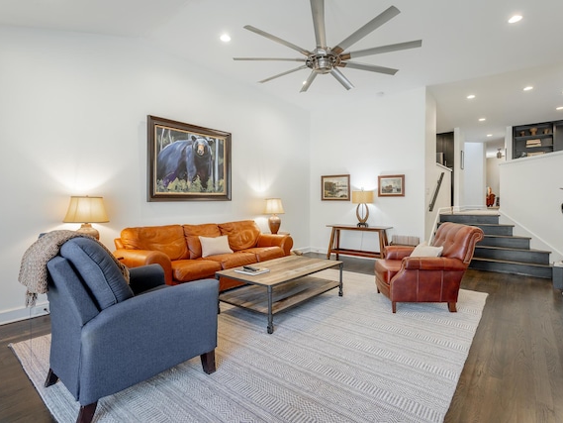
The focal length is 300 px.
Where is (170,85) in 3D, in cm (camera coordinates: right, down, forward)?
(-160, -183, 433)

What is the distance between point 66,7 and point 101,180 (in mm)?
1762

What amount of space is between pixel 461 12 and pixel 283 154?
378cm

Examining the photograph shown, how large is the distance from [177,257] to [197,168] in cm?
143

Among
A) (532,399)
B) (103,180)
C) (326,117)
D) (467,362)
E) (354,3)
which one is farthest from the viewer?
(326,117)

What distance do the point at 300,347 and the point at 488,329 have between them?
1798 mm

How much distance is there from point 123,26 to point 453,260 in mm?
4477

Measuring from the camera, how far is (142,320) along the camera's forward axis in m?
1.69

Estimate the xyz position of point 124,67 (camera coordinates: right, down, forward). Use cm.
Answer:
(-201, -183, 382)

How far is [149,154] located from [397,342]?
369 cm

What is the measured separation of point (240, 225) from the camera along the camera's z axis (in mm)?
4987

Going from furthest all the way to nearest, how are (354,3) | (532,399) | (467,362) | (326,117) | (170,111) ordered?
(326,117)
(170,111)
(354,3)
(467,362)
(532,399)

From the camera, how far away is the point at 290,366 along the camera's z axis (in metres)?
2.13

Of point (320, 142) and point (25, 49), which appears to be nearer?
point (25, 49)

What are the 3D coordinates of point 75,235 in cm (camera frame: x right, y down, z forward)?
(-116, 13, 169)

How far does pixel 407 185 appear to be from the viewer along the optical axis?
5637mm

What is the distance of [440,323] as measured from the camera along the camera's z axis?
2.84m

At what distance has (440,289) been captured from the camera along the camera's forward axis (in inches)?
120

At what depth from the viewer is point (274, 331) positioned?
2.71m

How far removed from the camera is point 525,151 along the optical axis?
8011 mm

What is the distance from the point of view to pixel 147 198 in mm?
4075

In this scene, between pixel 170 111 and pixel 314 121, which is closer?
pixel 170 111

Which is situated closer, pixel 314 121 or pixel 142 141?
pixel 142 141
